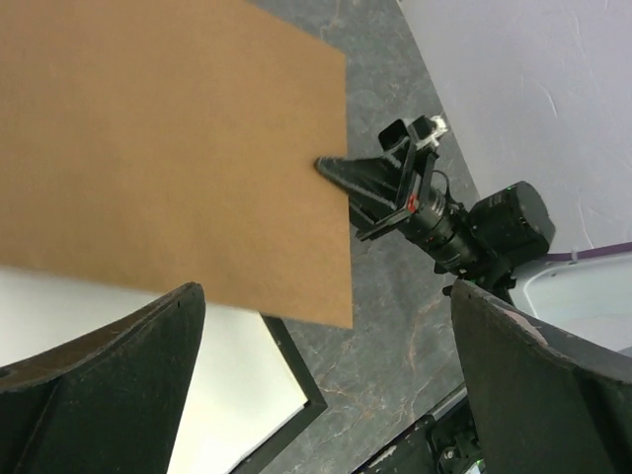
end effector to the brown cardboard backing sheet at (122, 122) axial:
15.5 cm
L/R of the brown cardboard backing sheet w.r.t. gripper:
Left
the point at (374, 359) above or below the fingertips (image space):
Below
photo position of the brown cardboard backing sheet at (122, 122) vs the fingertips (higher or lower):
Higher
